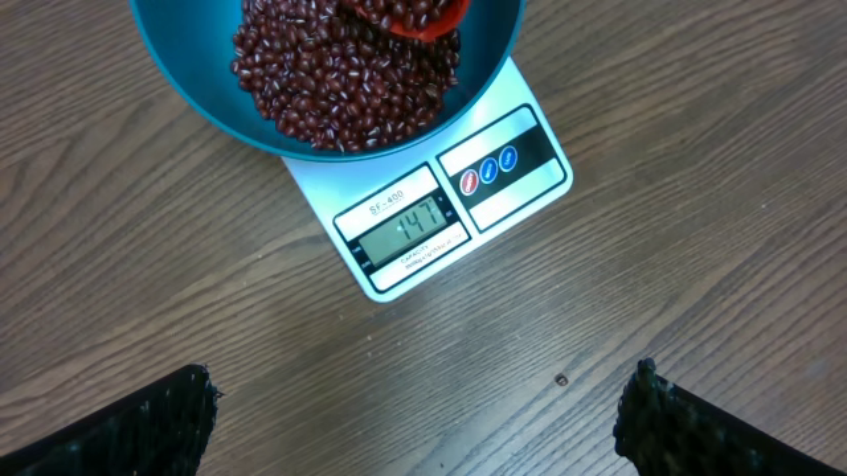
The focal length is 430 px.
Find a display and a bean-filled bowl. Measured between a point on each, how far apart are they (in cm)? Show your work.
Display: pixel (418, 222), depth ≈ 26.5 cm
Bean-filled bowl: pixel (327, 90), depth ≈ 21.8 cm
Offset in the image plane ≈ 8.0 cm
Depth offset = 26.5 − 21.8 = 4.7 cm
Total distance = √(offset in the image plane² + depth offset²) = √(8.0² + 4.7²) = 9.3 cm
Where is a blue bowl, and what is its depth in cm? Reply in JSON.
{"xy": [187, 27], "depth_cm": 20.5}
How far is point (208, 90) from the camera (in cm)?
19.9
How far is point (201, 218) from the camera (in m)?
0.274
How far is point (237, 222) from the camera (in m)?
0.275
